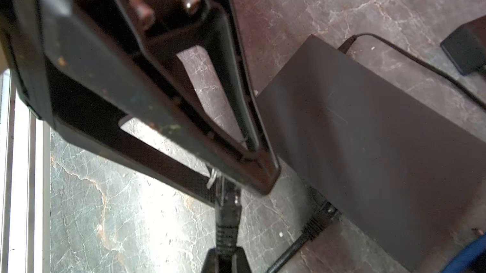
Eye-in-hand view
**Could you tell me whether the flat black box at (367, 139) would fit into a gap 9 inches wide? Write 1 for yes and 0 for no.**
1

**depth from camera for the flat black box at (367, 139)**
about 6.7 inches

